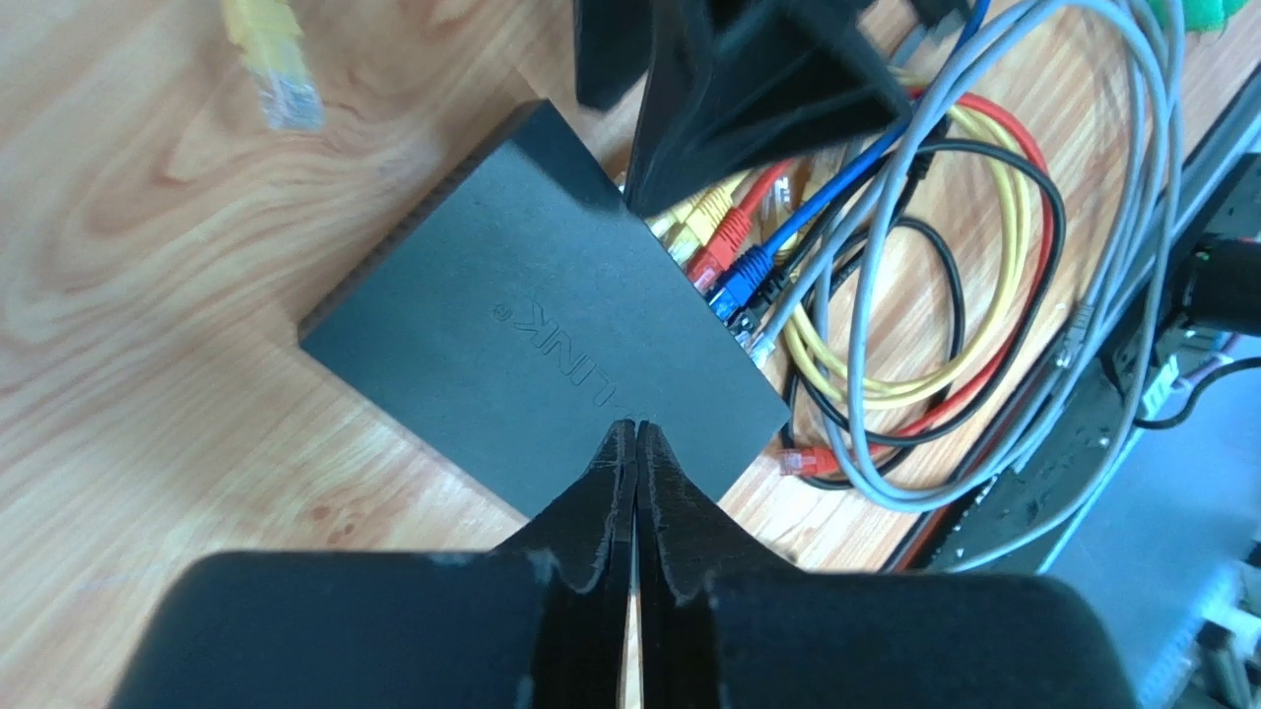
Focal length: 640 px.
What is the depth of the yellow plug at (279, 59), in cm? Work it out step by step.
Physical size ≈ 1.2 cm
Opposite edges: (251, 73), (300, 50)
Size in the image = √((300 - 251)² + (73 - 50)²) = 54 px
Depth = focal length · physical size / size in the image = 640 · 1.2 / 54 = 14.2 cm
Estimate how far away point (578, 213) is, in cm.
20.0
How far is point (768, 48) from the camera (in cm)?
13.9
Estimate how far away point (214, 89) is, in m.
0.168
